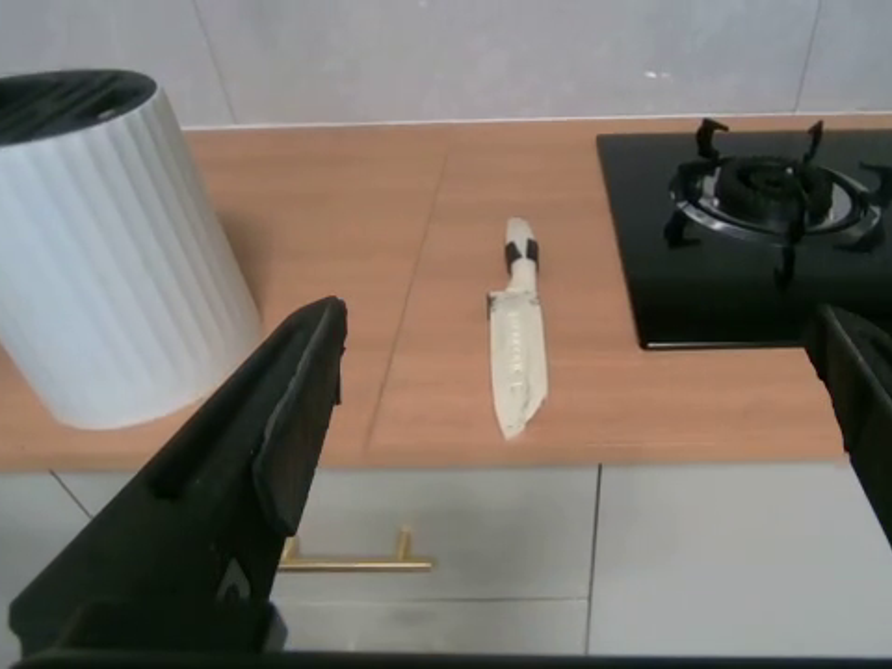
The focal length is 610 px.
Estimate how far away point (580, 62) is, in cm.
81.6
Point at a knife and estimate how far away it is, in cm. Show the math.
Position in the image: (519, 339)
Edges: (490, 330), (544, 326)
Size in pixels = sqrt((544 - 490)^2 + (330 - 326)^2) = 54 px
Real size ≈ 4.3 cm
Distance = focal length * real size / size in pixels = 610 * 4.3 / 54 = 48.6 cm
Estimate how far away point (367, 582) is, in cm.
55.9
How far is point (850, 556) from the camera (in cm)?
57.3
